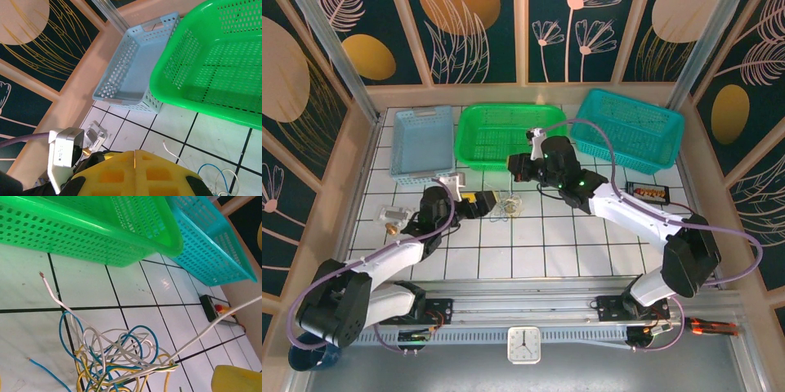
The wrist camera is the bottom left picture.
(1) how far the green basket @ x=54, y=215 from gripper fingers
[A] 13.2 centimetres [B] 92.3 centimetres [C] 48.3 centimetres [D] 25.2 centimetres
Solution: A
